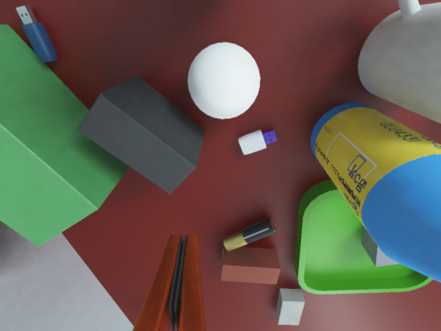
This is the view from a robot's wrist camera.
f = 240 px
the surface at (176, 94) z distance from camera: 22.4 centimeters
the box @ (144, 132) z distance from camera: 16.4 centimeters
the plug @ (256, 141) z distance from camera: 23.4 centimeters
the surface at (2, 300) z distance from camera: 164.9 centimeters
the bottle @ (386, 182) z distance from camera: 13.4 centimeters
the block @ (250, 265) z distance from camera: 29.4 centimeters
